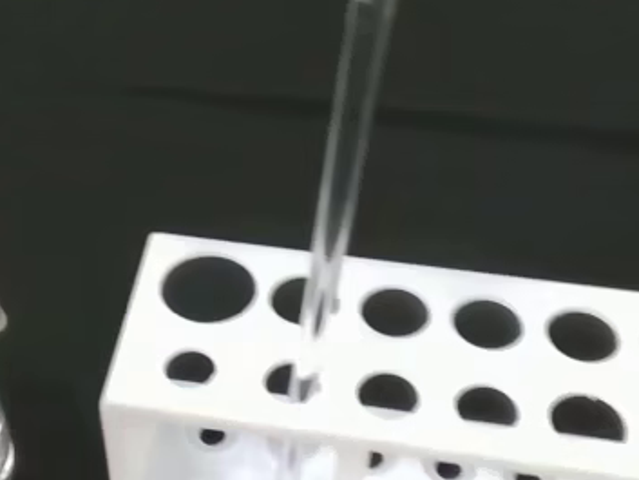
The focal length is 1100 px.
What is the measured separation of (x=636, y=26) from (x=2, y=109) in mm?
335

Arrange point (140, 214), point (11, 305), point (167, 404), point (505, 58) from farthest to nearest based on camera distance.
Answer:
point (505, 58), point (140, 214), point (11, 305), point (167, 404)

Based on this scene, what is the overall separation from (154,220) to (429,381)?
20.2cm

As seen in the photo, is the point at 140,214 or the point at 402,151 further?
the point at 402,151

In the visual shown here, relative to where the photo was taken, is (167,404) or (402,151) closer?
(167,404)

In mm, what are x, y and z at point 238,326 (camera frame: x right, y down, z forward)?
(-25, 27, 336)

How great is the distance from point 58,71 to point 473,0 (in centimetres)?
22.9

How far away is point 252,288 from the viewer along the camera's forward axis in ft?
1.174

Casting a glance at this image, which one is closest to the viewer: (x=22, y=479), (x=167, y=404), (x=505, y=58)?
(x=167, y=404)

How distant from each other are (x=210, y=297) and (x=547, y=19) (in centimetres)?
33.0

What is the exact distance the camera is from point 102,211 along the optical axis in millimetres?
492

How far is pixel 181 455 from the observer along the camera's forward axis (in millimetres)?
399

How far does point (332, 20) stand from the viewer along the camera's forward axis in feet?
1.975

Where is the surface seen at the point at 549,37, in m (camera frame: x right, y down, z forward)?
(0.121, -0.107, 0.602)

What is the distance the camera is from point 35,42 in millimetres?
575

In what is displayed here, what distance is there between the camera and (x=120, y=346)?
329 mm

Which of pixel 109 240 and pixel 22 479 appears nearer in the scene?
pixel 22 479

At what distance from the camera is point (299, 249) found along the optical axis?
1.587 feet

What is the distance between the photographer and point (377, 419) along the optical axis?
0.316 metres

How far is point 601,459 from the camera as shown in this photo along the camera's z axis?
1.021 ft

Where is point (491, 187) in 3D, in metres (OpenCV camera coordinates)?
(0.079, -0.024, 0.518)

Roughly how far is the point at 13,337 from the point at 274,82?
0.200 m

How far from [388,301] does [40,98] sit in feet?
0.857
